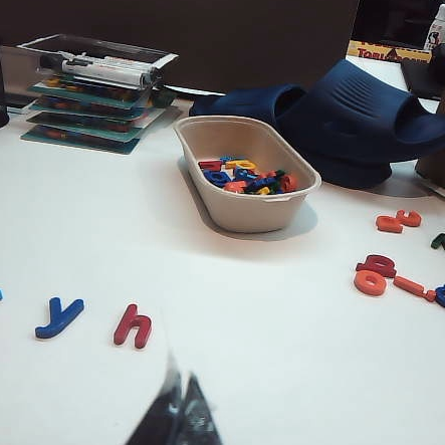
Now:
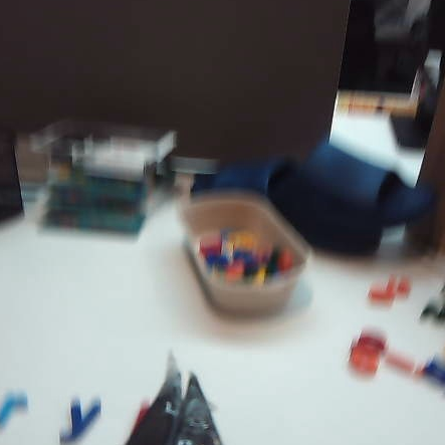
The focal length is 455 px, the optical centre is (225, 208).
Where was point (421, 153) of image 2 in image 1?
[433, 100]
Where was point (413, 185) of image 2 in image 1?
[433, 112]
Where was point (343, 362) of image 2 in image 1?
[347, 282]
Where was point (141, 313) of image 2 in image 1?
[131, 224]
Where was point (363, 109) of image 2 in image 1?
[374, 56]
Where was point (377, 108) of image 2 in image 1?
[388, 57]
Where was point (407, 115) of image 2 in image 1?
[420, 64]
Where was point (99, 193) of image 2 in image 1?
[92, 105]
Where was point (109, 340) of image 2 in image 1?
[96, 246]
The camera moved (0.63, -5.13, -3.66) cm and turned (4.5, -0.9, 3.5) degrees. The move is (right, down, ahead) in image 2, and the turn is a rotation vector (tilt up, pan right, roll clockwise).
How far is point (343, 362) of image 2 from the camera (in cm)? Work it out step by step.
Same point in image 1: (347, 282)
Lens distortion: small
Without the rotation = (347, 282) rotated by (-4.5, 0.9, -3.5) degrees = (362, 312)
Shift in y = 312 − 362 = -50 px
Pixels from centre = 312 − 208 = 104 px
Depth = (focal length × move down − pixels from centre × move ahead) / shift = (455 × (-5.13) − 104 × (-3.66)) / (-50) = (-2334.15 − (-380.64)) / (-50) = -1953.51 / (-50) = 39.1 cm
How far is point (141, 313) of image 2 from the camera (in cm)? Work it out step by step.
Same point in image 1: (131, 224)
Lens distortion: small
Without the rotation = (131, 224) rotated by (-4.5, 0.9, -3.5) degrees = (140, 265)
Shift in y = 265 − 313 = -48 px
Pixels from centre = 265 − 208 = 57 px
Depth = (focal length × move down − pixels from centre × move ahead) / shift = (455 × (-5.13) − 57 × (-3.66)) / (-48) = (-2334.15 − (-208.62)) / (-48) = -2125.53 / (-48) = 44.3 cm
